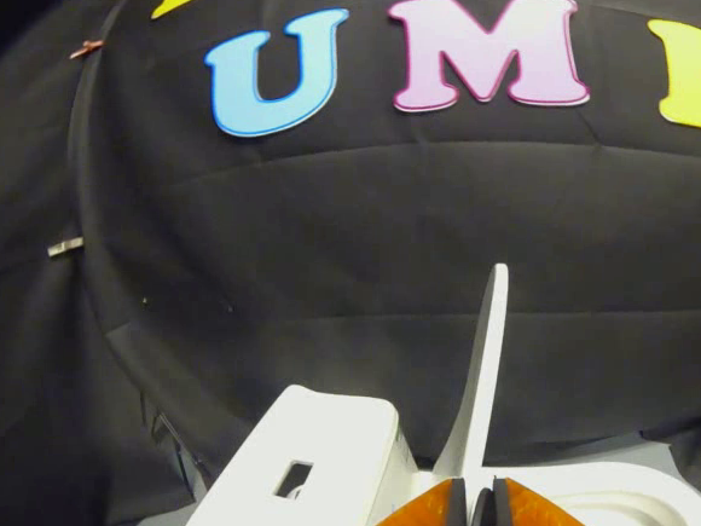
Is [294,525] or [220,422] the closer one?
[294,525]

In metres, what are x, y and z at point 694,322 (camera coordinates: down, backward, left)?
(0.140, -0.657, -0.815)

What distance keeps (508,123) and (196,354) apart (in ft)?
3.49

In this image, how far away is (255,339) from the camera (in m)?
1.01

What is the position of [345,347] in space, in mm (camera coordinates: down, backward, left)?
(238, -956, 19)

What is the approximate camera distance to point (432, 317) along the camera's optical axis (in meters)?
0.86

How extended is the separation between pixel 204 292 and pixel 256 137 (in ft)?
1.52

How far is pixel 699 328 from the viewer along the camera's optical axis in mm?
655

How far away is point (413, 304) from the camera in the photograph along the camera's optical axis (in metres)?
0.86

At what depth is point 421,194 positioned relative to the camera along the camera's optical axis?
0.77 meters

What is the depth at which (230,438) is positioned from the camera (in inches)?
46.91

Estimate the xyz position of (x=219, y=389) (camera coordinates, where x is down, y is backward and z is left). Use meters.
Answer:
(0.422, -1.121, 0.442)

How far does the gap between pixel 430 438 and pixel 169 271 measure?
92.7 centimetres

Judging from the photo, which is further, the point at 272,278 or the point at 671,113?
the point at 272,278

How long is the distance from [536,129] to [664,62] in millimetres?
355

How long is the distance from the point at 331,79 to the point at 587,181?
586 mm

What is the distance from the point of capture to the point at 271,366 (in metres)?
1.04

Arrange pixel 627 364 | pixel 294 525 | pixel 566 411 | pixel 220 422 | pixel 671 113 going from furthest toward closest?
pixel 220 422 > pixel 566 411 > pixel 627 364 > pixel 671 113 > pixel 294 525

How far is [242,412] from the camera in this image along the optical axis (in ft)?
3.74

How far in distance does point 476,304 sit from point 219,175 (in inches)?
27.59

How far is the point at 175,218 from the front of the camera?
0.95 metres

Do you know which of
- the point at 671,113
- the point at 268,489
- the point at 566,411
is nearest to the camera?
the point at 268,489
